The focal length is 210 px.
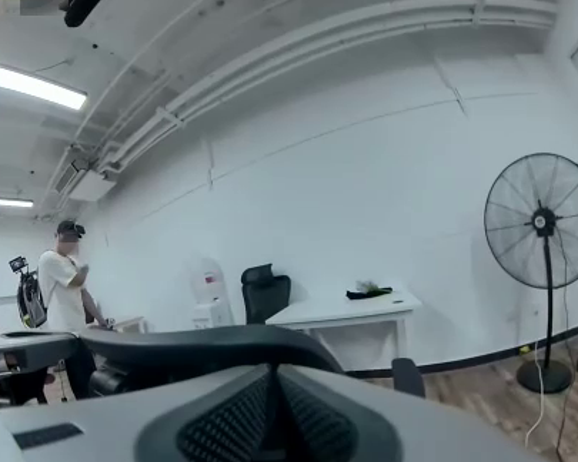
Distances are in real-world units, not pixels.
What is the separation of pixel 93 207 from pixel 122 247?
5.440 feet

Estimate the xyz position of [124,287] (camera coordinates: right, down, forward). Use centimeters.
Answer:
(-257.3, 83.6, 274.5)

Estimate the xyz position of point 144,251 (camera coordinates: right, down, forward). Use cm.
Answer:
(-197.8, 25.0, 257.3)

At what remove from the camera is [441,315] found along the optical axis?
1335 mm

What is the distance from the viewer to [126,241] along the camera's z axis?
109.56 inches

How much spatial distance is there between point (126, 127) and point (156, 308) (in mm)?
2562

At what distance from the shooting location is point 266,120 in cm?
204.6

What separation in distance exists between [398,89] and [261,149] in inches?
53.33

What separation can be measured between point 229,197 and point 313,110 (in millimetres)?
1157

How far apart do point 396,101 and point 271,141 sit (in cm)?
115.8

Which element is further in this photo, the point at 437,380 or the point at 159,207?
the point at 159,207

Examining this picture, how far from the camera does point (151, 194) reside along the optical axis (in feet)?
8.549

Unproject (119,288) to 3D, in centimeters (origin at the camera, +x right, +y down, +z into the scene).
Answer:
(-277.8, 89.2, 282.2)

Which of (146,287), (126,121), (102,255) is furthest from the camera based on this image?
(102,255)

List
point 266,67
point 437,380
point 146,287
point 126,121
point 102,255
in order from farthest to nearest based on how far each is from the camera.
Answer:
point 102,255, point 146,287, point 126,121, point 266,67, point 437,380

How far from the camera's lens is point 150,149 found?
2.736m

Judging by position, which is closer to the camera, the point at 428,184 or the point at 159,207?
the point at 428,184

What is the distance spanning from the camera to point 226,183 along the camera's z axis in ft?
7.012

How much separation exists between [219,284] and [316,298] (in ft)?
3.161

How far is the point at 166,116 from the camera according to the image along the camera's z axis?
5.889 ft

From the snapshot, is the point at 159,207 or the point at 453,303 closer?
the point at 453,303

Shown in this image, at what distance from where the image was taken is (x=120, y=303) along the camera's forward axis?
110.09 inches

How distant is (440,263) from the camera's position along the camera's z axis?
4.537 ft
